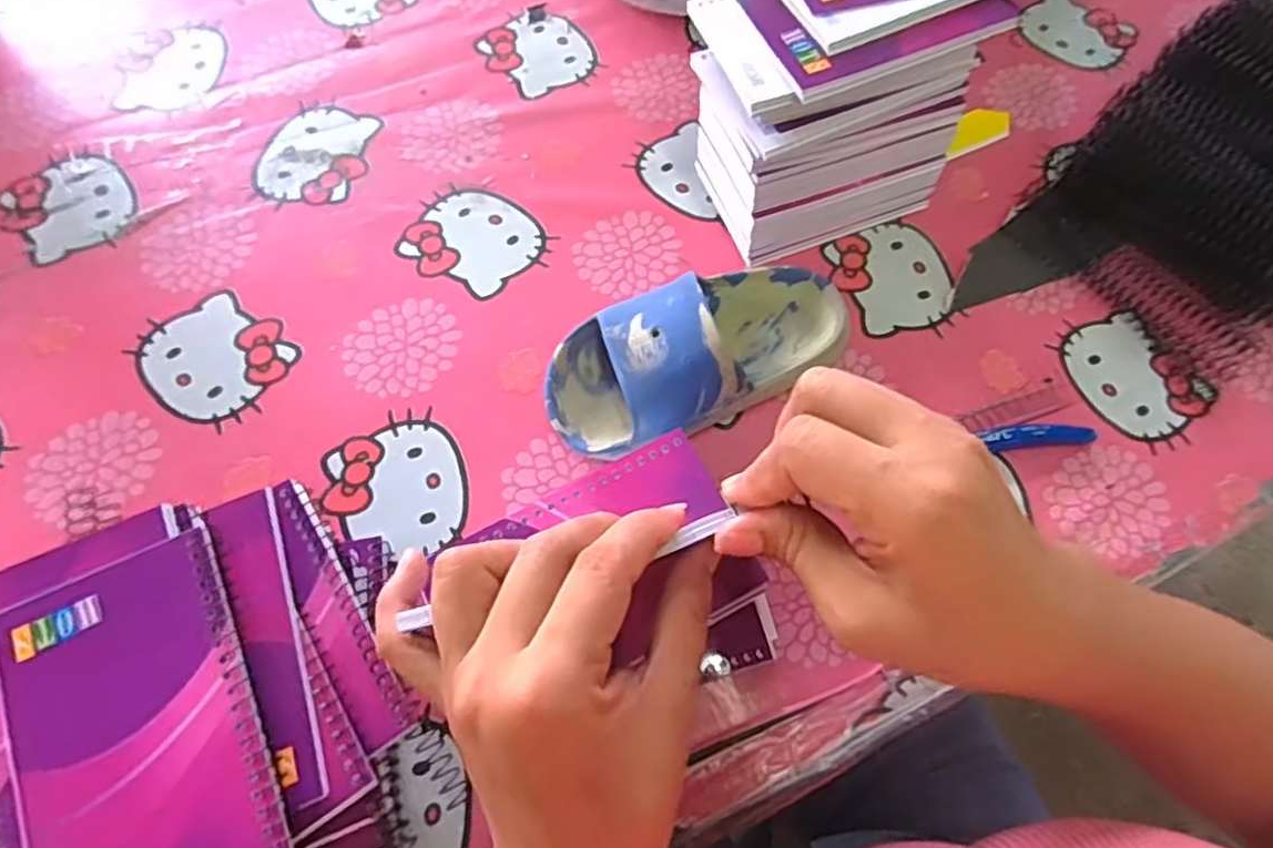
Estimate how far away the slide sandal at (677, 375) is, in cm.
41.0
